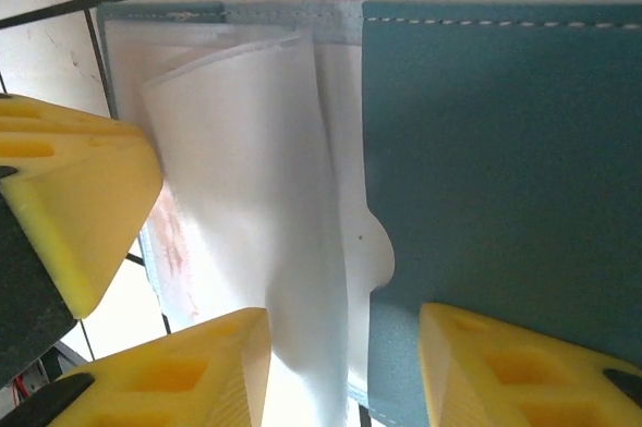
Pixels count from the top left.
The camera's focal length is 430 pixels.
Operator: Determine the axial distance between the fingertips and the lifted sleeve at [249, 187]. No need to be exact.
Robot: About 2 centimetres, forward only.
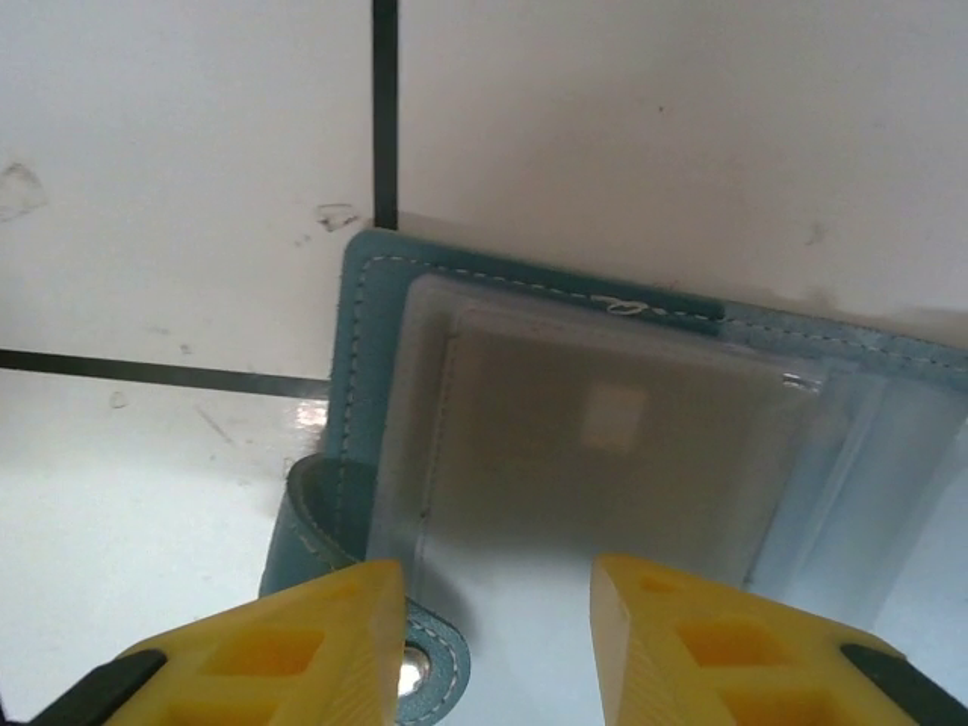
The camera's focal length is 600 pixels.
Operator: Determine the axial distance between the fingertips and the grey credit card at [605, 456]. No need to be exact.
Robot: About 1 centimetre, forward only.
